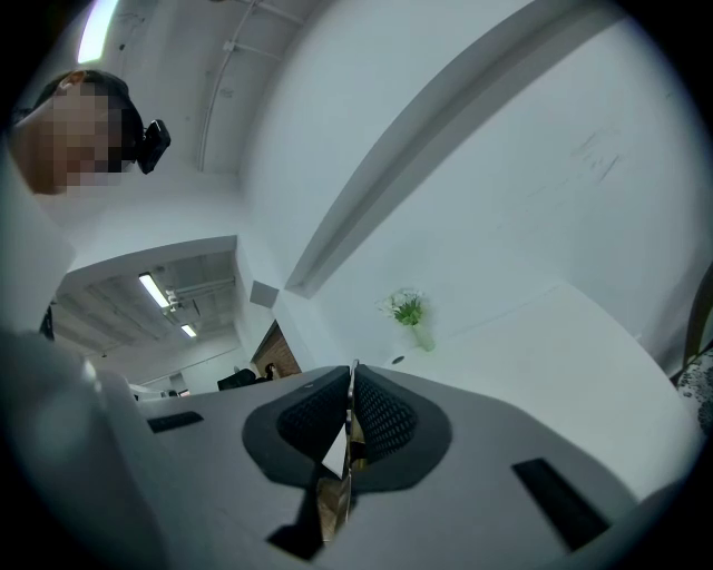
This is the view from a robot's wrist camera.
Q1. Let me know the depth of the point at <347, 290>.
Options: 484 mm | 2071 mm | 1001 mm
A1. 1001 mm

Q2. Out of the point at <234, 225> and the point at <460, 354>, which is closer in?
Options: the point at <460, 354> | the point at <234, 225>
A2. the point at <460, 354>

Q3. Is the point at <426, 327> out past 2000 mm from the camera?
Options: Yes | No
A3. No

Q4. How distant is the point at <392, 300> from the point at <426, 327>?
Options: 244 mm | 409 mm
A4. 244 mm

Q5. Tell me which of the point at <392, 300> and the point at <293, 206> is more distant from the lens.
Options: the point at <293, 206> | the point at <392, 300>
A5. the point at <293, 206>

